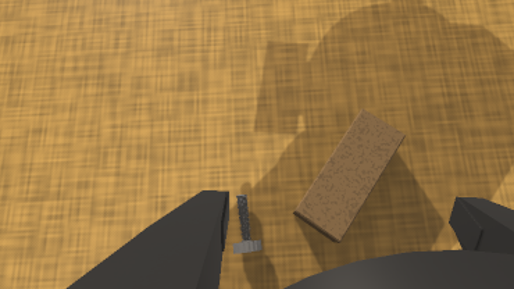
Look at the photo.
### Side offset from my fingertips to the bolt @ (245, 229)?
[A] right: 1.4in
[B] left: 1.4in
[B] left: 1.4in

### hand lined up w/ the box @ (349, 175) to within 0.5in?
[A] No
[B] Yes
[A] No

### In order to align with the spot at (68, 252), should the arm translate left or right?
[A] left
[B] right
[A] left

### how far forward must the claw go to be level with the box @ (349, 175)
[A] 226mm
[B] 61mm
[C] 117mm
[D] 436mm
[B] 61mm

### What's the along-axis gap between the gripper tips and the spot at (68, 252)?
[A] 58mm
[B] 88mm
[A] 58mm

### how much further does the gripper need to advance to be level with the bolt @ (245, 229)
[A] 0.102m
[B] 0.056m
[B] 0.056m

